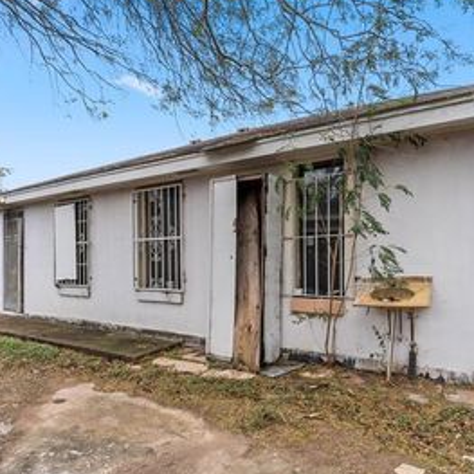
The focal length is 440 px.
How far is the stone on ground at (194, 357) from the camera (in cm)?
545.9
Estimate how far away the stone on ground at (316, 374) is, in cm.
459.0
